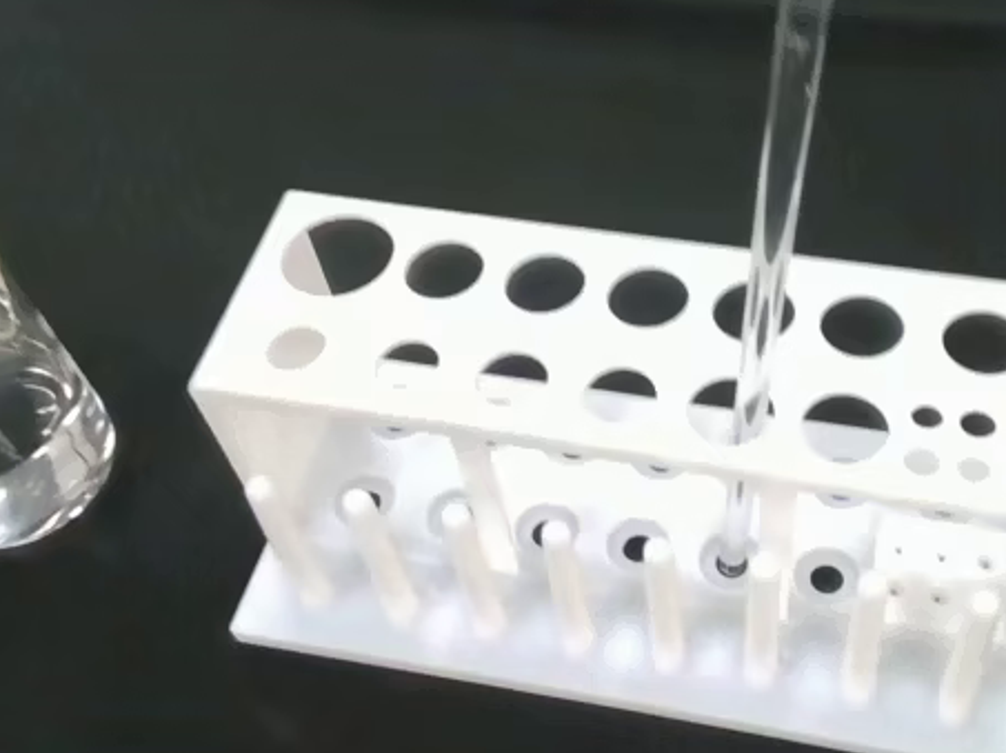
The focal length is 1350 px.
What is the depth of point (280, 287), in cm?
36.8
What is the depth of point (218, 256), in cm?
49.5
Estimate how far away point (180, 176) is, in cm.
52.0
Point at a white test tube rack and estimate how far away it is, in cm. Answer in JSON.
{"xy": [411, 423], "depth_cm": 34.3}
